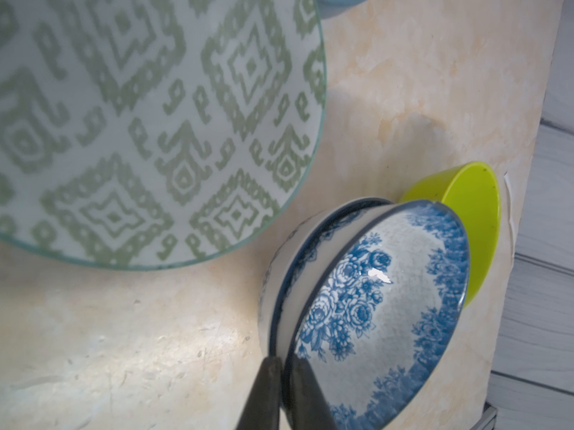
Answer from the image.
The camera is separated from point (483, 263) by 21.6 centimeters.
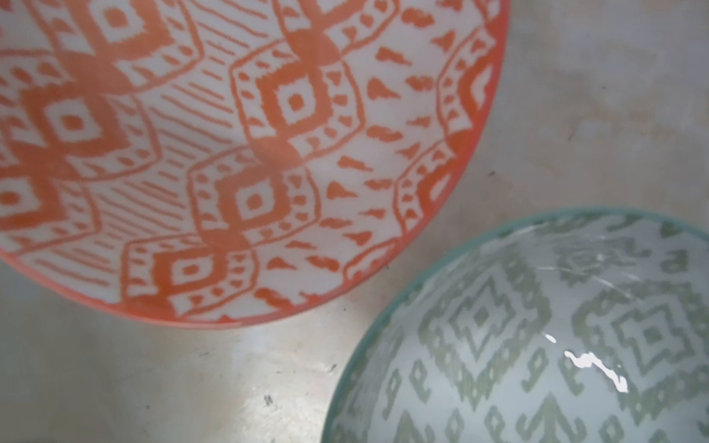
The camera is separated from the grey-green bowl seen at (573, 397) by 11.7 centimeters.
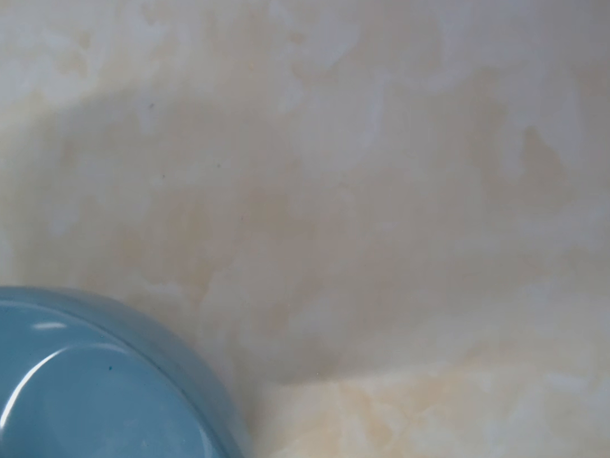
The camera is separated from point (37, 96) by 12.6 centimeters.
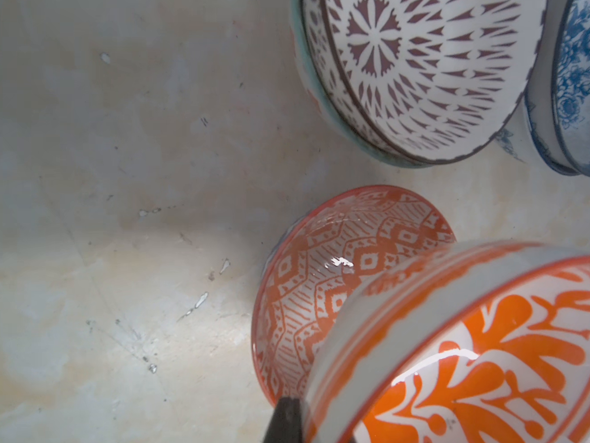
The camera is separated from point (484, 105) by 14.4 centimeters.
